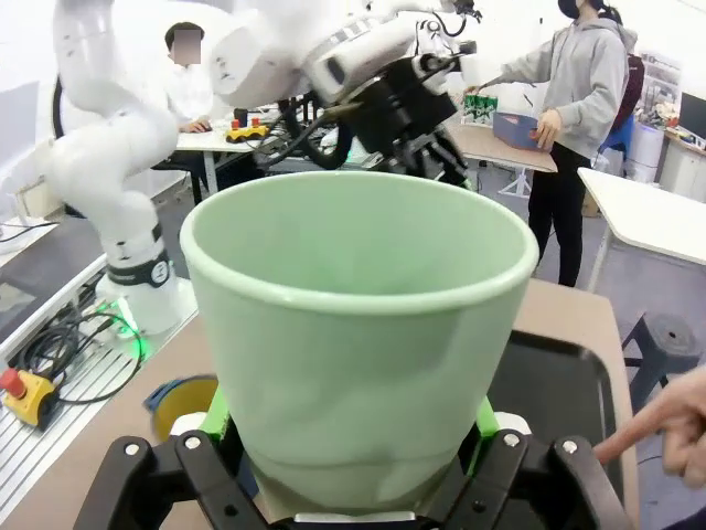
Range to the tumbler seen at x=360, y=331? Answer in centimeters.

6.1 cm

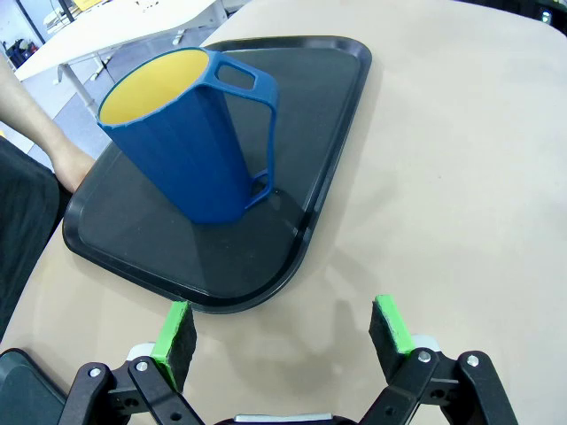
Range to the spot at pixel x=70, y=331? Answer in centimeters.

22.9 cm

